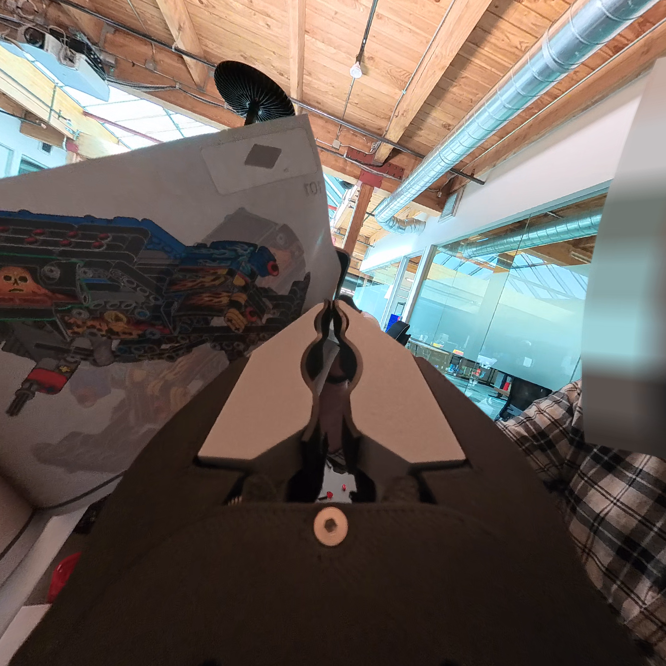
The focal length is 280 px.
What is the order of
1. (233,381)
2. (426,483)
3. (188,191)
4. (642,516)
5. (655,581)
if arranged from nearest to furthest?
(426,483) → (233,381) → (188,191) → (655,581) → (642,516)

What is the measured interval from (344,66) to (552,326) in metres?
3.28

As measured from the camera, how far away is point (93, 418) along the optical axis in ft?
0.40

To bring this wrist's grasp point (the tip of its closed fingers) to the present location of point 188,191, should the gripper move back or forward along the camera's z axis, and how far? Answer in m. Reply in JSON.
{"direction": "back", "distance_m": 0.040}

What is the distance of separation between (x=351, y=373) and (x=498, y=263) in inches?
131.84

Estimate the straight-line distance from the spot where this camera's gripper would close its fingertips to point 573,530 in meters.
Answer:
0.44

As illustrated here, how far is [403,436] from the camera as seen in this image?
6.9 centimetres

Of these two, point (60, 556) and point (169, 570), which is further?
point (60, 556)

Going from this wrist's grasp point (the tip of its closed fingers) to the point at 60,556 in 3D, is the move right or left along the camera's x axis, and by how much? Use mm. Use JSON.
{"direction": "left", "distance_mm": 254}

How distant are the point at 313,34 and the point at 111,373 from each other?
12.835ft

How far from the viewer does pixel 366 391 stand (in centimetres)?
8.2

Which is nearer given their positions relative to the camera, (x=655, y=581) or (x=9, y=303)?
(x=9, y=303)

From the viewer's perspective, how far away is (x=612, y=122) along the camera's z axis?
6.668ft

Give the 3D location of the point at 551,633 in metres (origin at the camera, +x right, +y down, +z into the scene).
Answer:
(0.030, 0.041, 0.038)

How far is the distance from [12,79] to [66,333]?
7.41 meters

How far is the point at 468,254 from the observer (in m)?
3.51

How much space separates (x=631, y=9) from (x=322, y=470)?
213.8 centimetres

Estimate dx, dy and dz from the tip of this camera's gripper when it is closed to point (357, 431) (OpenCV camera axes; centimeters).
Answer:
(0.6, 4.0, -8.1)

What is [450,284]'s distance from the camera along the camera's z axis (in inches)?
145.36

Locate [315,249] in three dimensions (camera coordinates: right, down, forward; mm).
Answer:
(-9, -41, 137)

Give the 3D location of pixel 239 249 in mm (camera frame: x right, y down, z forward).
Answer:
(-42, -37, 125)

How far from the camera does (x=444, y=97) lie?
2964 mm

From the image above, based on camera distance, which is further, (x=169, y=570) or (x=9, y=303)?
(x=9, y=303)

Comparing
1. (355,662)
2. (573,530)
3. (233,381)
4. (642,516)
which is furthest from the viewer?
(573,530)

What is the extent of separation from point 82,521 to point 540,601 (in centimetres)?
40.2

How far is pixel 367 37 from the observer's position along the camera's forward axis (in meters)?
2.58

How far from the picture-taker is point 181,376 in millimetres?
132
